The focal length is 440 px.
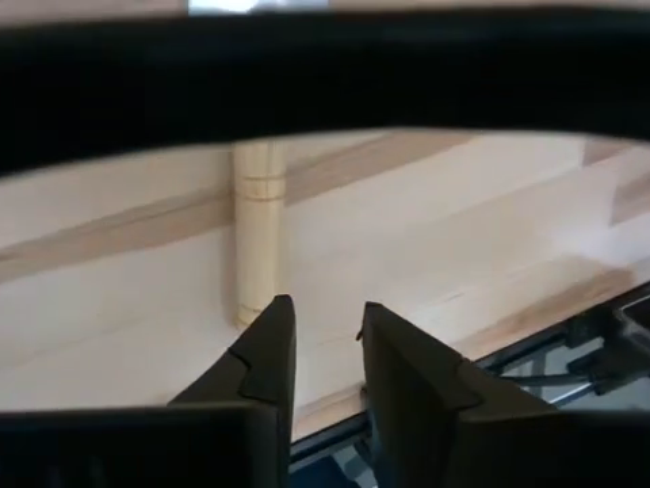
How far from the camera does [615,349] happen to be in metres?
0.27

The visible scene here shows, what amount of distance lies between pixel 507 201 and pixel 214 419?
21.6cm

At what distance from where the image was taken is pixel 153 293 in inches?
6.79

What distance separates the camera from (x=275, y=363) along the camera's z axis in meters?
0.07

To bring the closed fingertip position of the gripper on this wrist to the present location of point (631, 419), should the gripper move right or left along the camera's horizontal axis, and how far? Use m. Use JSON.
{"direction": "right", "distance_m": 0.024}

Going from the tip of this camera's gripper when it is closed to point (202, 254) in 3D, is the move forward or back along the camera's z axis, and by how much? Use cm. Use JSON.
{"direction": "forward", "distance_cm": 6.4}

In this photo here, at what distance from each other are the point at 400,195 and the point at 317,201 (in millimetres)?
39

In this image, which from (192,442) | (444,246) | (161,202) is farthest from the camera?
(444,246)

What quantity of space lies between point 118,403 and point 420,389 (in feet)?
0.53

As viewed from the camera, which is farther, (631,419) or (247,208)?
(247,208)

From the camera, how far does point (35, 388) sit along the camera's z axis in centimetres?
17.0

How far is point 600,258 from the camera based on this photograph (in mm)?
272

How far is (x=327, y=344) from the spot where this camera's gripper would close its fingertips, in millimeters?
113

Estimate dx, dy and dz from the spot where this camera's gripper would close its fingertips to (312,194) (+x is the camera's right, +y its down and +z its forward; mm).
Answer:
(-9, -41, 72)

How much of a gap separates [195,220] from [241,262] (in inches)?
1.06

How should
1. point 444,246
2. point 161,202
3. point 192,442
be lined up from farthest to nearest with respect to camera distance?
point 444,246 > point 161,202 > point 192,442

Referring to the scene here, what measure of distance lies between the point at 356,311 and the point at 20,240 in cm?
14.4

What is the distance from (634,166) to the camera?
0.25 metres

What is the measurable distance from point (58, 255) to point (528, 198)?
0.22 metres

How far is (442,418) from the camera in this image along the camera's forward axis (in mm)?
67

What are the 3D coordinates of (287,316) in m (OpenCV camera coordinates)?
(-0.008, 0.015, 0.093)

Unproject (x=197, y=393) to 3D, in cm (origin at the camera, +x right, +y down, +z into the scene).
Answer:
(-1.8, 2.1, 6.1)

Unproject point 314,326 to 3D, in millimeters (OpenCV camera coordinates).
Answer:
(-5, 39, 210)

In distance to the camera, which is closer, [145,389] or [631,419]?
[631,419]

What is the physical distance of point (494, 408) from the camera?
63 mm

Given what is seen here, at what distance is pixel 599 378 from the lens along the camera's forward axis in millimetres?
261

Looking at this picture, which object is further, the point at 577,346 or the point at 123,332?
the point at 577,346
